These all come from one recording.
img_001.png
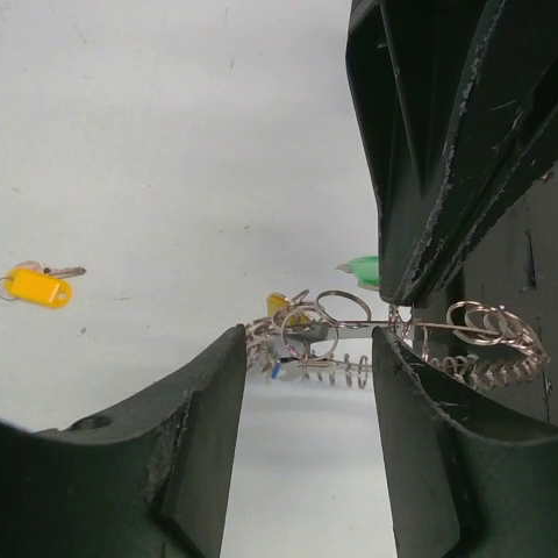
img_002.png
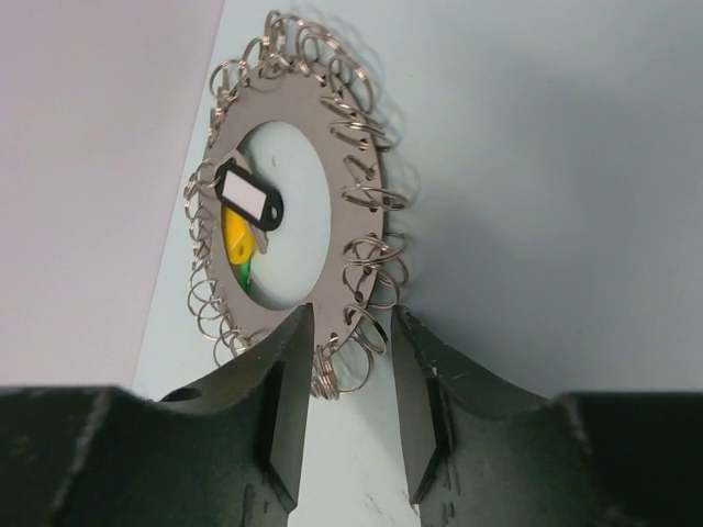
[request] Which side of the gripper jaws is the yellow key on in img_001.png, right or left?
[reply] left
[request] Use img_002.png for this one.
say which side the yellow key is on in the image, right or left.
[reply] left
